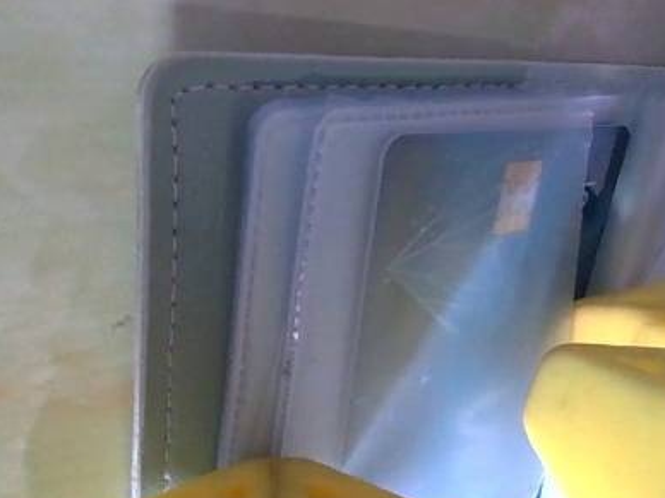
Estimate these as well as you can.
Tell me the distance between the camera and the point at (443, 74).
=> 9.6 centimeters
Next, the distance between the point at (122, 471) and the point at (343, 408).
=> 3.1 centimeters
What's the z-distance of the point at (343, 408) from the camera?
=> 9.6 centimeters
